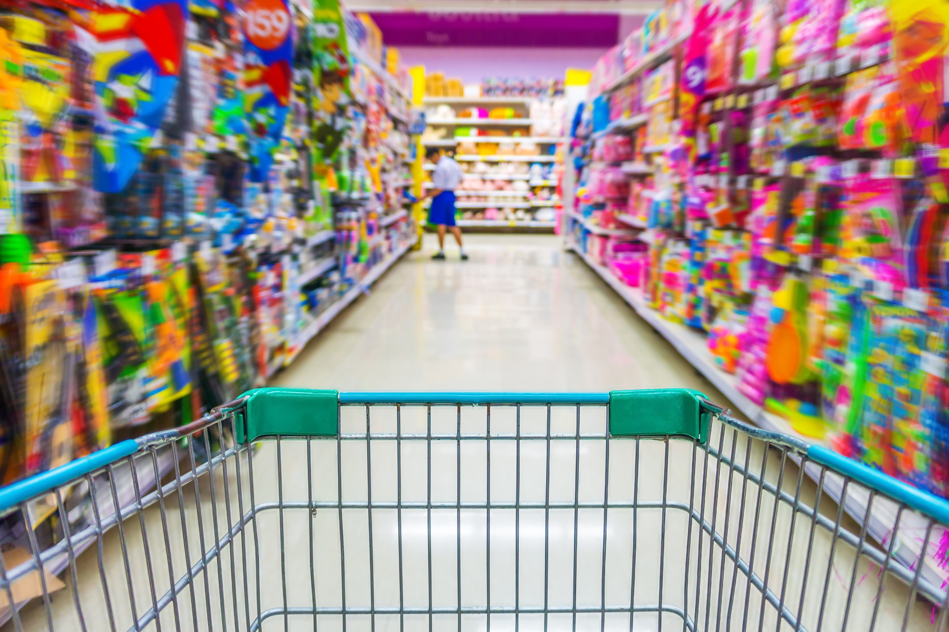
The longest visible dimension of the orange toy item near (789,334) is 0.4m.
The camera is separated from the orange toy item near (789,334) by 2.7m.
